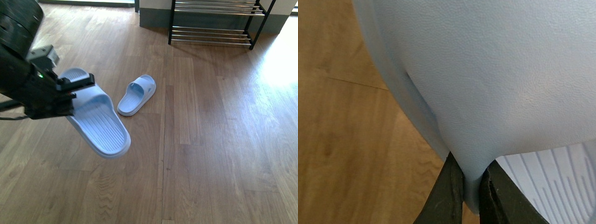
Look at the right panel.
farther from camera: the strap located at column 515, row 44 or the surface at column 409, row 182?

surface at column 409, row 182

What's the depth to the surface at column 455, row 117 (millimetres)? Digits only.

83

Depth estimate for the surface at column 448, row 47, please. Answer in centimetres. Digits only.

7.4

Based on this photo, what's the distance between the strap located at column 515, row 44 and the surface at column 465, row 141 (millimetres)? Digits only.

35

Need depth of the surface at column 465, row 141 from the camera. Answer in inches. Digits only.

3.3

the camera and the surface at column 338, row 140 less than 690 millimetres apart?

yes

